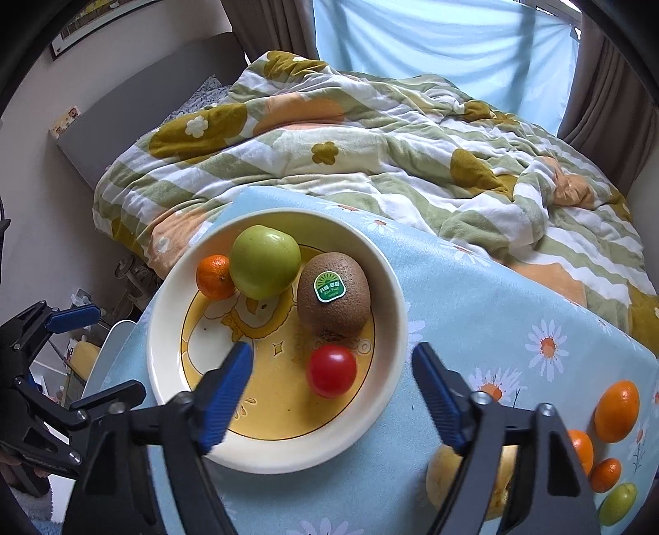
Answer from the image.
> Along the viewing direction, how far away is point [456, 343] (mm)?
171
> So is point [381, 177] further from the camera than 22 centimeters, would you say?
yes
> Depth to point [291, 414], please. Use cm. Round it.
16
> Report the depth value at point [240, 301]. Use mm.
203
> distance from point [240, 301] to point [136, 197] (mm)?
686
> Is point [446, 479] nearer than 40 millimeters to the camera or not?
no
